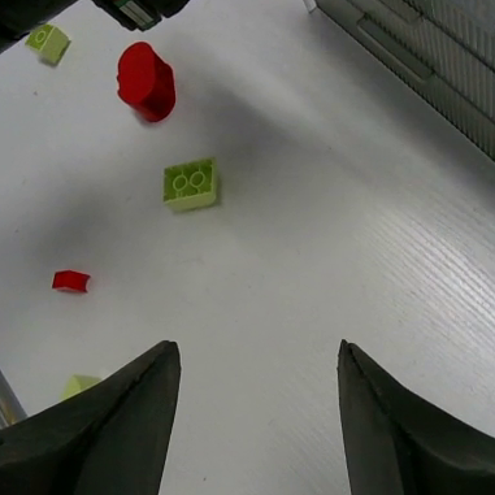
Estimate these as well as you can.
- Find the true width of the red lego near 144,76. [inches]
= 2.6
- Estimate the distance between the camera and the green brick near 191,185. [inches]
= 16.1
